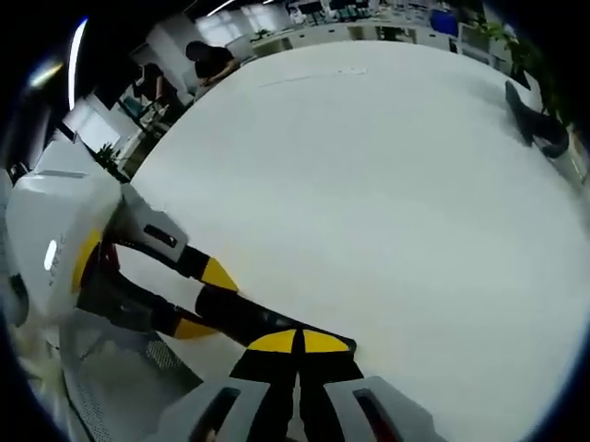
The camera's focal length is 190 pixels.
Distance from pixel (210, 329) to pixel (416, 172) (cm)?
25.5 cm
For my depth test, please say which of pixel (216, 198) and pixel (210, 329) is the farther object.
pixel (216, 198)
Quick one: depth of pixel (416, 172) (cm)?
16.8 cm
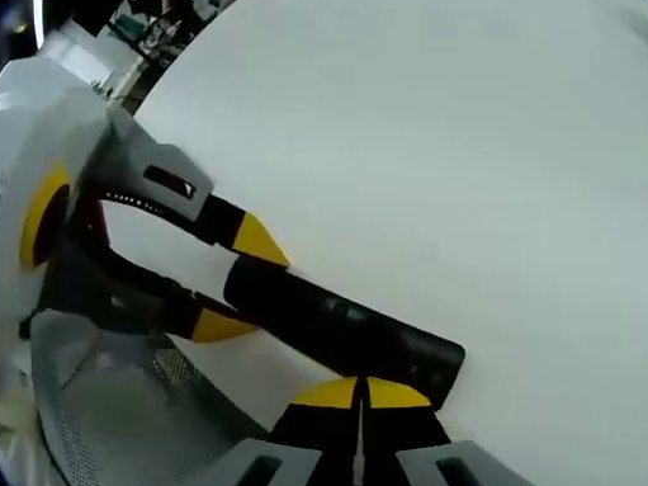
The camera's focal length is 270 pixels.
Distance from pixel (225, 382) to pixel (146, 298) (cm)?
10.4 cm
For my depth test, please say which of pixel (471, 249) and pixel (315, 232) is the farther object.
pixel (315, 232)
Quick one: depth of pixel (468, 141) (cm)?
14.4 cm
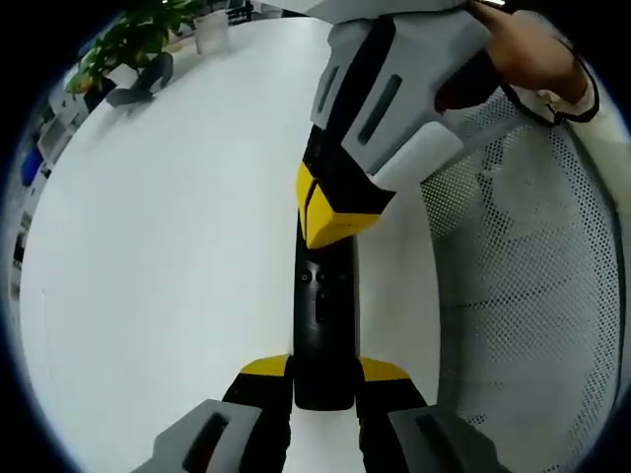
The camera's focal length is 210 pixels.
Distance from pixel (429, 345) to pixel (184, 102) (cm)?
42.9 cm
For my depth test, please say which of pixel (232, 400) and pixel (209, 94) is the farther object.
pixel (209, 94)
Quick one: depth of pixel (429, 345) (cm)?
13.2 cm
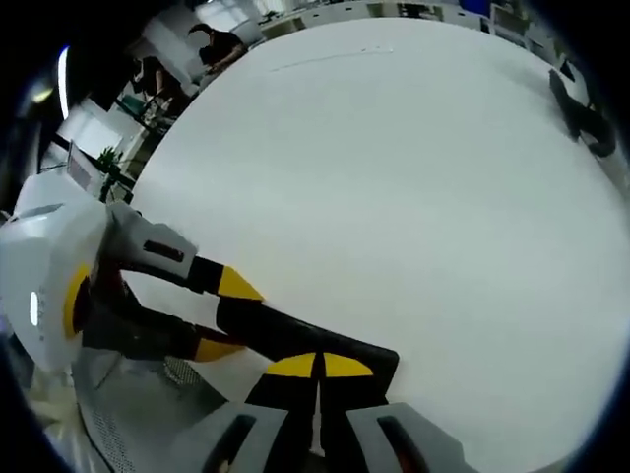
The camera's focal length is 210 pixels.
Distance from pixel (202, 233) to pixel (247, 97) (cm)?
32.1 cm
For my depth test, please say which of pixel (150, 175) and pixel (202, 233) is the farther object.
pixel (150, 175)
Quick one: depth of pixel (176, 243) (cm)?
10.7 cm
